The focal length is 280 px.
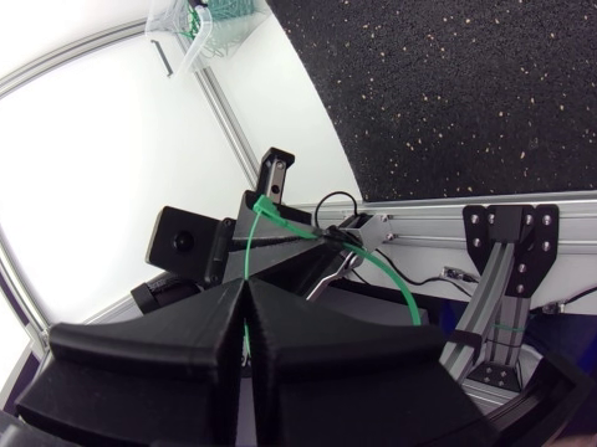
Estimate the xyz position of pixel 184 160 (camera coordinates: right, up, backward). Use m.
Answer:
(-0.314, 0.176, -0.729)

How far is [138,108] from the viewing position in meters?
0.637

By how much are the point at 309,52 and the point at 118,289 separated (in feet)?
2.389

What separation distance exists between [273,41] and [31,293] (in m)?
0.866

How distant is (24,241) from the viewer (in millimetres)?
465

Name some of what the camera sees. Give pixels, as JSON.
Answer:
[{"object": "transparent bin", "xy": [218, 19]}]

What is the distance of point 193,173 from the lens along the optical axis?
2.449 feet

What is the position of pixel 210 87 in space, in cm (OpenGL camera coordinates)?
(-24.3, 39.6, -72.2)

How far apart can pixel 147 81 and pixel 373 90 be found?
2.045ft

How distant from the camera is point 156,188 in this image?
0.686m

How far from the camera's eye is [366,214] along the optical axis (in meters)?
0.537

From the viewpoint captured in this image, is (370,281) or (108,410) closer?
(108,410)

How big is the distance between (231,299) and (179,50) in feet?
2.890

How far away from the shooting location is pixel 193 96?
72.8 cm

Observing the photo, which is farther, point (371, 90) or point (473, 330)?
point (371, 90)

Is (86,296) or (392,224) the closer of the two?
(392,224)

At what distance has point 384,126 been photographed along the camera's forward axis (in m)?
0.431

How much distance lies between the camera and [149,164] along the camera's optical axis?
671mm
